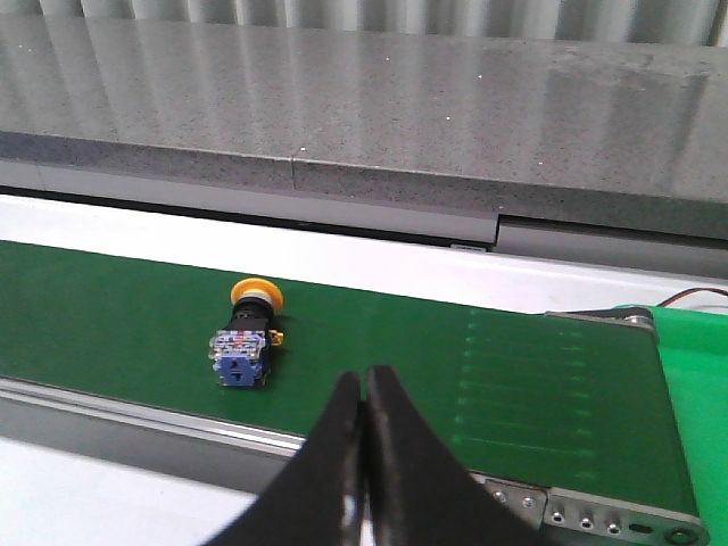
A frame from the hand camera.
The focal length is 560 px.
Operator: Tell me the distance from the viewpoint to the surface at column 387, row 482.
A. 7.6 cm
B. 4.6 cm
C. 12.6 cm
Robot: A. 7.6 cm
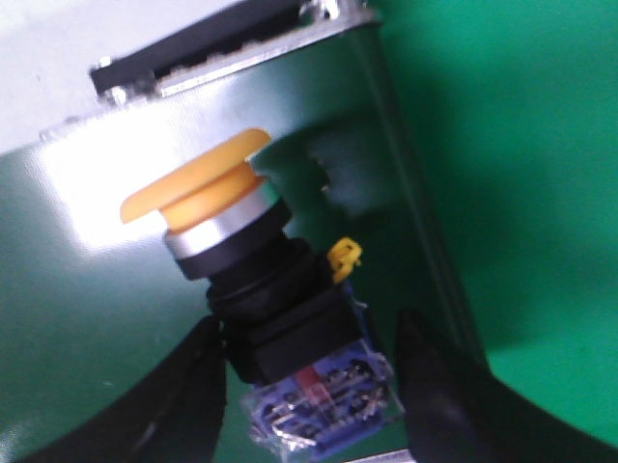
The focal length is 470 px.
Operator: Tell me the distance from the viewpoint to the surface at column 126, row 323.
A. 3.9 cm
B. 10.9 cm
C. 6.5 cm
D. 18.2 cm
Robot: D. 18.2 cm
